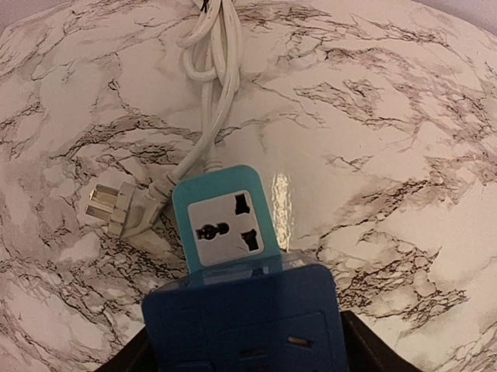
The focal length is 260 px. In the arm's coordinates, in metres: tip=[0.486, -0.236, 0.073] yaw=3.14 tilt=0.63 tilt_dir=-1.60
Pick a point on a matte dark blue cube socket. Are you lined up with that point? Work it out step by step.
Matte dark blue cube socket: at (258, 315)
Going straight down, the gripper lands at: (255, 327)
Error right in the picture ≈ 0.000 m
Error up in the picture ≈ 0.013 m
Picture right, in the arm's axes = (cos(yaw), sin(yaw)) = (cos(3.14), sin(3.14)) = (-1.000, 0.002)
Picture up, in the arm's axes = (-sin(yaw), cos(yaw)) = (-0.002, -1.000)
Move = error right × picture right + error up × picture up = 0.000 × (-1.000, 0.002) + 0.013 × (-0.002, -1.000) = (0.000, -0.013) m
Goal = tip + move = (0.486, -0.236) + (0.000, -0.013) = (0.486, -0.249) m
Length of the move = √(0.000² + (-0.013)²) = 0.013 m
Lined up (within 0.02 m)? 0.013 < 0.02, so yes
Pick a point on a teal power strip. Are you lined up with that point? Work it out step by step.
Teal power strip: at (223, 216)
Going straight down, the gripper lands at: (255, 327)
Error right in the picture ≈ -0.015 m
Error up in the picture ≈ 0.048 m
Picture right, in the arm's axes = (cos(yaw), sin(yaw)) = (cos(3.14), sin(3.14)) = (-1.000, 0.002)
Picture up, in the arm's axes = (-sin(yaw), cos(yaw)) = (-0.002, -1.000)
Move = error right × picture right + error up × picture up = -0.015 × (-1.000, 0.002) + 0.048 × (-0.002, -1.000) = (0.015, -0.048) m
Goal = tip + move = (0.486, -0.236) + (0.015, -0.048) = (0.501, -0.284) m
Length of the move = √(0.015² + (-0.048)²) = 0.050 m
Lined up (within 0.02 m)? 0.050 ≥ 0.02, so no
